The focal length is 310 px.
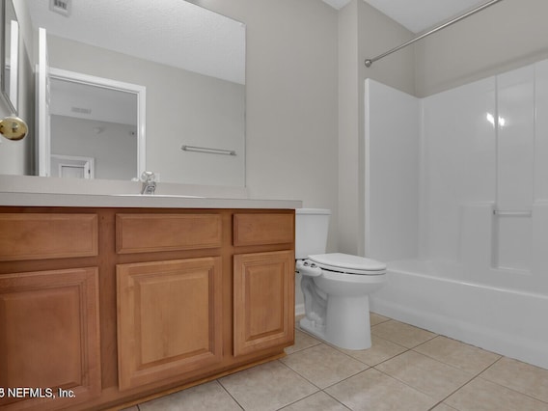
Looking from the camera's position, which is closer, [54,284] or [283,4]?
[54,284]

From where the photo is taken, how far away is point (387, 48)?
269cm

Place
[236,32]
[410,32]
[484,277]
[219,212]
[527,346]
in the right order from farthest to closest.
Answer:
1. [410,32]
2. [484,277]
3. [236,32]
4. [527,346]
5. [219,212]

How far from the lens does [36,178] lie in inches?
57.1

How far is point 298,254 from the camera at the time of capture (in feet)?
6.63

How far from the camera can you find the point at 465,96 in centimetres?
257

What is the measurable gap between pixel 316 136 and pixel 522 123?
1501 millimetres

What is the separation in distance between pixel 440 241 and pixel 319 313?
1.43 meters

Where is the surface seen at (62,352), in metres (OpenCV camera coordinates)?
(-0.69, 0.48, 1.03)

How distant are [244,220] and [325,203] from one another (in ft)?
3.98

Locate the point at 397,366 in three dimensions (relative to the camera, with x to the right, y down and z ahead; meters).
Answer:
(0.63, 0.82, 1.57)

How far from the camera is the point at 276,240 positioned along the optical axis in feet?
5.02

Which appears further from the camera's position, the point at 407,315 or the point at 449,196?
the point at 449,196

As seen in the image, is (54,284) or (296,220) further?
(296,220)

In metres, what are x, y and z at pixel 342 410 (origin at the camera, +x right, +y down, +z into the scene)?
(0.27, 0.81, 1.23)

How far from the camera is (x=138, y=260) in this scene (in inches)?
45.9

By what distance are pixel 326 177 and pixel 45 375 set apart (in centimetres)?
205

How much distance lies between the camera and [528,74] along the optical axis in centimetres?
223

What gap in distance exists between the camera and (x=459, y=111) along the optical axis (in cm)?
261

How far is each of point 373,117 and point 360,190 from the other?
613 mm

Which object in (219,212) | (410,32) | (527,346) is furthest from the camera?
(410,32)

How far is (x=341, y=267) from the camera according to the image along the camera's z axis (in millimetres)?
1694

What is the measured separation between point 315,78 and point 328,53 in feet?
0.93
